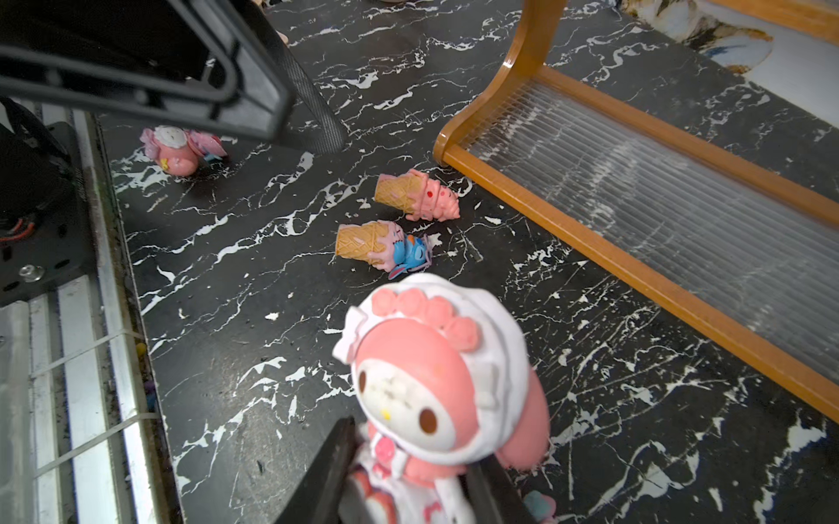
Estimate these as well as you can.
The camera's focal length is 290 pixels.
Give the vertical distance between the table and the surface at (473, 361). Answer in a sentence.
It's 6.0 in up.

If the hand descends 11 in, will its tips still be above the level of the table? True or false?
False.

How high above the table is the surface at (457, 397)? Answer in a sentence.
Its height is 6.0 in.

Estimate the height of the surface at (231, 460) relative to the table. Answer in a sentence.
It's 0.0 in up.

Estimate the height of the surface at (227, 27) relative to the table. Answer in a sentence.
It's 7.4 in up.

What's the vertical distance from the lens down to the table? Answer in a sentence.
The camera is at 8.7 in.

